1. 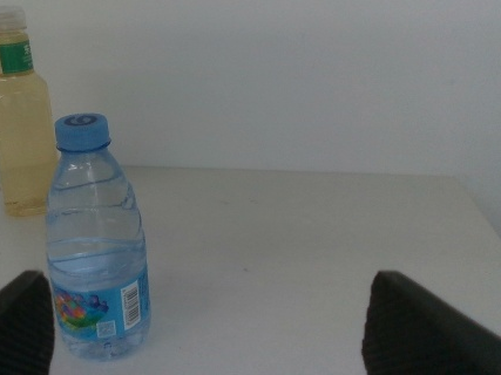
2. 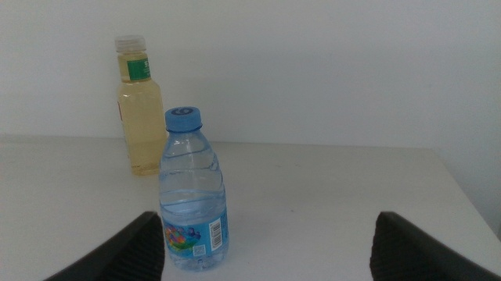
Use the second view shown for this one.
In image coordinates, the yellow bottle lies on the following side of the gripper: left.
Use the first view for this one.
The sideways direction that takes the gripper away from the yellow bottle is right.
